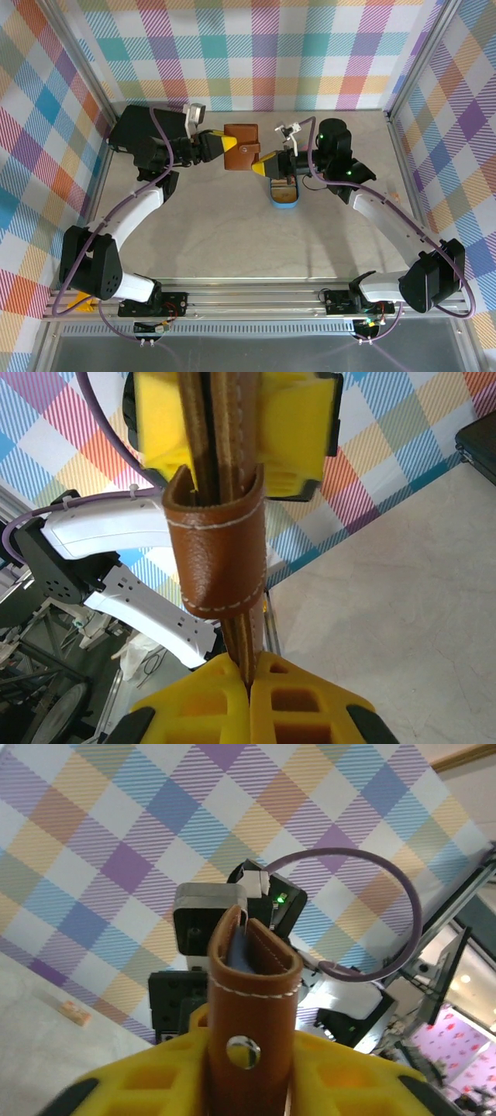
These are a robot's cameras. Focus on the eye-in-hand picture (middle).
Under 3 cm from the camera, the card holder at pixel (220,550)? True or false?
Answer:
False.
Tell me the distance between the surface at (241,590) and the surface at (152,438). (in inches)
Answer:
2.7 in.
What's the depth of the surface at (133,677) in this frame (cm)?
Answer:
90.5 cm.
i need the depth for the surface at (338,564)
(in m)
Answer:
0.655 m.
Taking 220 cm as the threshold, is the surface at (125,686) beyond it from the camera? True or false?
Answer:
False.
